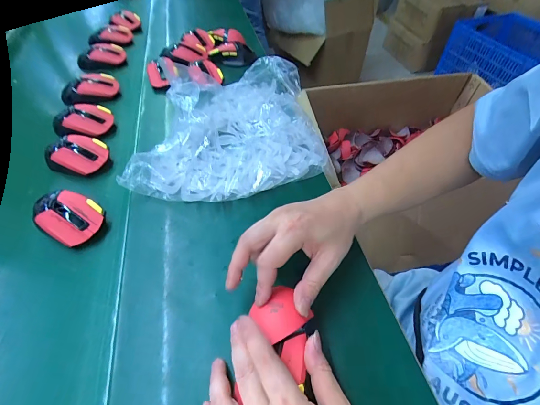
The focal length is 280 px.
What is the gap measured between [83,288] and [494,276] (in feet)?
1.482

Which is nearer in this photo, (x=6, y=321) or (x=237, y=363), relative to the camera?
(x=237, y=363)

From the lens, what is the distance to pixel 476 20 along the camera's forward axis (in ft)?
5.329

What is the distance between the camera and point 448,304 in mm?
295

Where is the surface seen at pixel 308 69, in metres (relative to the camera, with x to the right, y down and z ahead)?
(0.237, -0.812, 1.728)

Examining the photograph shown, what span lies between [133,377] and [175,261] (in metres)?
0.126

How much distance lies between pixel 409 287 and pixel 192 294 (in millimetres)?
318

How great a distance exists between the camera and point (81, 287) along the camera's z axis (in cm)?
34.6

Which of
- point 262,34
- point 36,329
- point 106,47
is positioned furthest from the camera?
point 262,34

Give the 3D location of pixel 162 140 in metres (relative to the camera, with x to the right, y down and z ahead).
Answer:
(-0.192, -0.110, 0.507)

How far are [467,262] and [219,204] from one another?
0.306 metres

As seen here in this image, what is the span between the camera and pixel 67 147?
0.462 m

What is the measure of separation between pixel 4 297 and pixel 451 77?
40.01 inches

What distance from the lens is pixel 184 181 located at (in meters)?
0.434

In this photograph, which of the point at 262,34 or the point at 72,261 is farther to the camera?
the point at 262,34

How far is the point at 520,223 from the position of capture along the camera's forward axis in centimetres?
25.0

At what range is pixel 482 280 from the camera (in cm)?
28.2

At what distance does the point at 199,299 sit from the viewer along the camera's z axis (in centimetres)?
32.5

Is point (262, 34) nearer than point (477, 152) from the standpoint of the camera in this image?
No

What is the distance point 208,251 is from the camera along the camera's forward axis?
36.9 centimetres

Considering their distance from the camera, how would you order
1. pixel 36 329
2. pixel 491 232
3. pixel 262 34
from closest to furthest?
1. pixel 491 232
2. pixel 36 329
3. pixel 262 34

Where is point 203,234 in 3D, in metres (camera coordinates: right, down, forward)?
(-0.090, 0.044, 0.384)

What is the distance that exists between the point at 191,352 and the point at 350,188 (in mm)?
247
